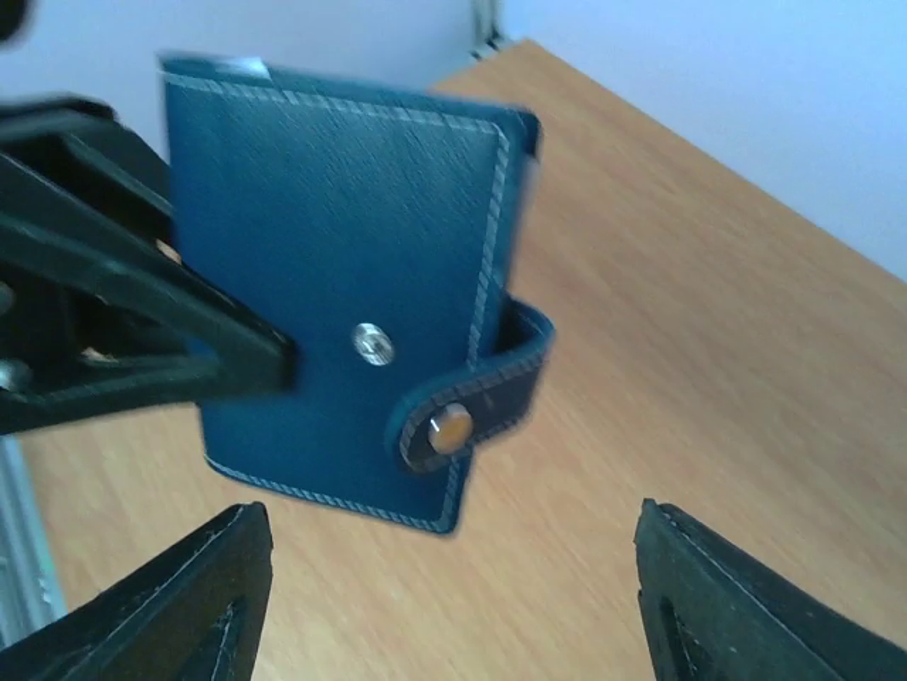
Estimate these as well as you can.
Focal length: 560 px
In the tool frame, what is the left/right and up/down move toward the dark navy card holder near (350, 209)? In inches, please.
Left: 0.8 inches / up: 1.8 inches
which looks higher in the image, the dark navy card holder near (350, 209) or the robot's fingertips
The dark navy card holder near (350, 209)
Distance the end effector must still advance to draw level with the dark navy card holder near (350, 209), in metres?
About 0.039 metres
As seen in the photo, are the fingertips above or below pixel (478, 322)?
Below
